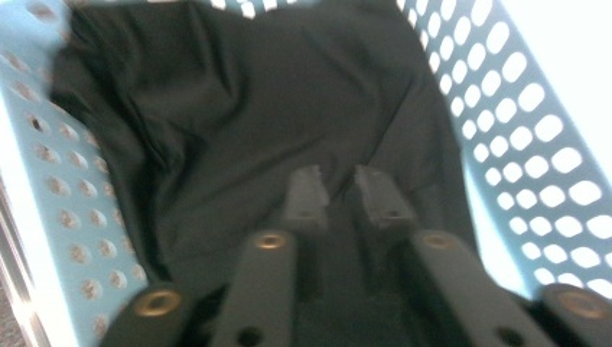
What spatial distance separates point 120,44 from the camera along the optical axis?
16.9 centimetres

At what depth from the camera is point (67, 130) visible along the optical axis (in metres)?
0.15

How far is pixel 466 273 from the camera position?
2.37 inches

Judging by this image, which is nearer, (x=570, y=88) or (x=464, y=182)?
(x=570, y=88)

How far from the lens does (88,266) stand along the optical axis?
12.4cm

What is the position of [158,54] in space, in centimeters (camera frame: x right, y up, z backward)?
(-8.4, 6.8, -17.8)

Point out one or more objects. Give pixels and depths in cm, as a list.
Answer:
- garment (217,114): 18.6 cm
- basket (520,145): 15.1 cm

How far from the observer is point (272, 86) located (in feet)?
0.63

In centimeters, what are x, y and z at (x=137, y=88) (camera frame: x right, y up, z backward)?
(-9.6, 4.8, -17.7)

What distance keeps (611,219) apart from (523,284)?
0.269ft

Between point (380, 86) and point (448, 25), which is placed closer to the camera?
point (448, 25)

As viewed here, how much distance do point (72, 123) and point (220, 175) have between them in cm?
7.6

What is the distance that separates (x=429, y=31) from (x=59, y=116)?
0.654 feet

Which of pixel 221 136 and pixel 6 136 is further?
pixel 221 136

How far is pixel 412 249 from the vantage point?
70 mm

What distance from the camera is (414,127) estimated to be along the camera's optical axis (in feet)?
0.63

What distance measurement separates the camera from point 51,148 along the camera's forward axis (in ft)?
0.43

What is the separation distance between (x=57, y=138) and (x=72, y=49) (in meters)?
0.05
